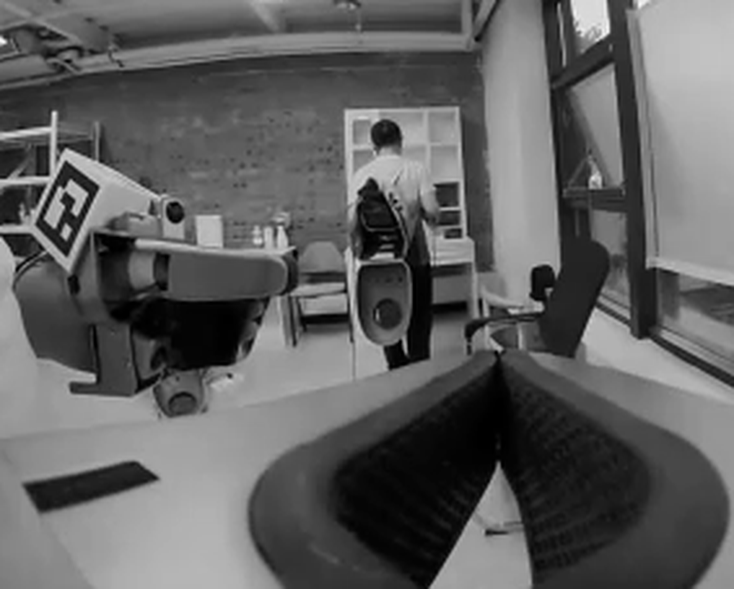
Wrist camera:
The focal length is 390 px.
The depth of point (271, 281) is 0.27 m.
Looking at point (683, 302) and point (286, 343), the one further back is point (286, 343).
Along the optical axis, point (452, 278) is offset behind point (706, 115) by 2.45 m.
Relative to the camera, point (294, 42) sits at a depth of 3.05 m.
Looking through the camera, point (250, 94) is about 3.46 m away.
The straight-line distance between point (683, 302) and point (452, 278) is 2.09 m.
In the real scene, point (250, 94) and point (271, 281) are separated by 3.82 m, point to point.
